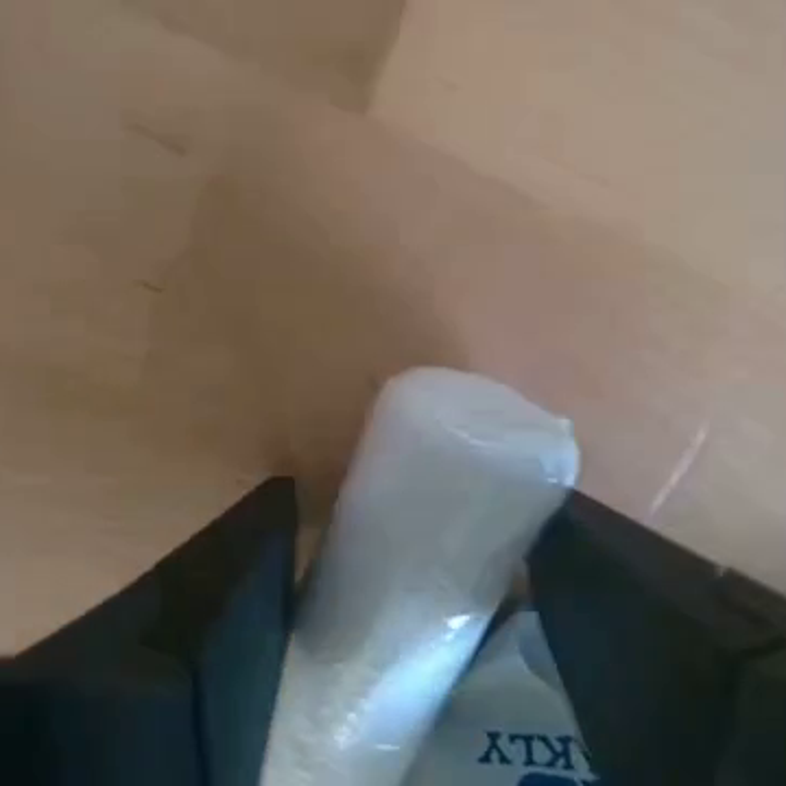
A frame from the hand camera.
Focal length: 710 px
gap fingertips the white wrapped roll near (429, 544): 2.4cm.
